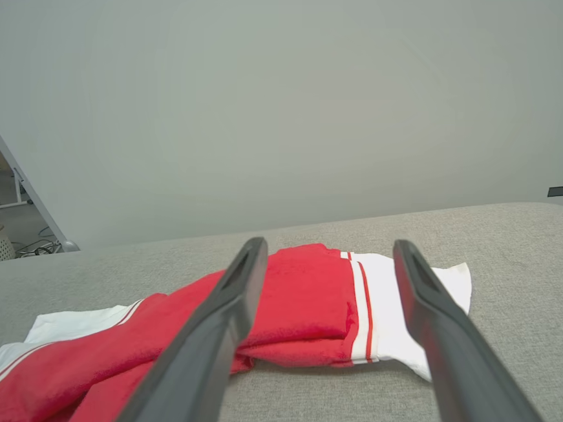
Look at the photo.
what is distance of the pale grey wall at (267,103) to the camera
About 58.1 centimetres.
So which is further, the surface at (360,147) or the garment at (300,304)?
The surface at (360,147).
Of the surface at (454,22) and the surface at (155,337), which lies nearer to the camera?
The surface at (155,337).
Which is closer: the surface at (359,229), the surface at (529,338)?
The surface at (529,338).
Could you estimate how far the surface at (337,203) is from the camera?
About 64.5 centimetres.
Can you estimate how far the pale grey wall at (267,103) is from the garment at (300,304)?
About 42.0 centimetres.
